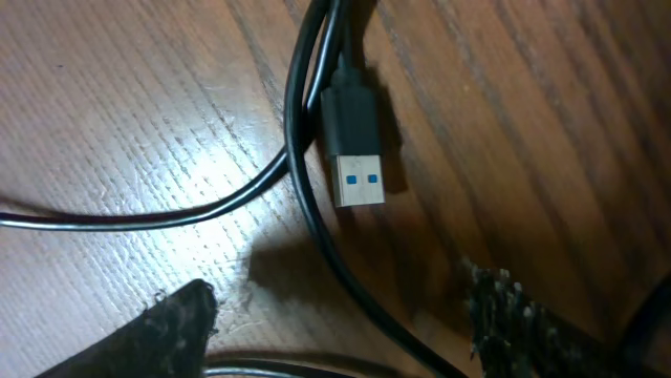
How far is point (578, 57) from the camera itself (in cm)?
8.3

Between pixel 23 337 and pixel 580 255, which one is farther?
pixel 23 337

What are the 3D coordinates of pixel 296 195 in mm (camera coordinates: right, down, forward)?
(-11, 2, 102)

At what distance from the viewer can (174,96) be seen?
0.339 ft

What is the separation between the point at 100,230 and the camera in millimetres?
117

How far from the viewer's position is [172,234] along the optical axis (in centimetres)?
11.2

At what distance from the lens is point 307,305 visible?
108 millimetres

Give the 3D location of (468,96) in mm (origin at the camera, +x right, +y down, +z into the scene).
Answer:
(36, -24, 89)

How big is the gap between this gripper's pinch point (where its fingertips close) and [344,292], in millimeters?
11

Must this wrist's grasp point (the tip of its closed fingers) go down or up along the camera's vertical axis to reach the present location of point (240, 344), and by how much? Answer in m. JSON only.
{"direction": "down", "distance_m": 0.019}

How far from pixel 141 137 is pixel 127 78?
0.018 m

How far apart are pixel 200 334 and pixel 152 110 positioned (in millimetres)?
68

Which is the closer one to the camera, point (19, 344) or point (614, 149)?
point (614, 149)

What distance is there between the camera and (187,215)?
110 millimetres

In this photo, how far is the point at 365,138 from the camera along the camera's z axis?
87mm

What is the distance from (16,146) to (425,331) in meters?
0.150

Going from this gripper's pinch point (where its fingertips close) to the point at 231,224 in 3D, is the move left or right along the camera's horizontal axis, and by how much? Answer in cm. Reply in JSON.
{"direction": "left", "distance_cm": 3.2}

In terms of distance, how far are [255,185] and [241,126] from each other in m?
0.018

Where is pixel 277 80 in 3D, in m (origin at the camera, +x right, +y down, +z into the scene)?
(-0.016, -0.031, 0.097)

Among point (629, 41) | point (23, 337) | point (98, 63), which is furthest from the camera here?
point (23, 337)

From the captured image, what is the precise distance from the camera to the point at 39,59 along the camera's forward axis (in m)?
0.110

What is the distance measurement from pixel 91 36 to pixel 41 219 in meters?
0.067

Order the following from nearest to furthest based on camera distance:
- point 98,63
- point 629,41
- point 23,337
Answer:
point 629,41
point 98,63
point 23,337

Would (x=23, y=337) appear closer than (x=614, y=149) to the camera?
No

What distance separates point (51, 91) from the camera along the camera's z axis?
0.364 ft

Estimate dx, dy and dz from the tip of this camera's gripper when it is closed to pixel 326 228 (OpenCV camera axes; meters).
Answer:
(-0.001, -0.023, 0.006)

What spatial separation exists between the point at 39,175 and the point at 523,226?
0.517ft
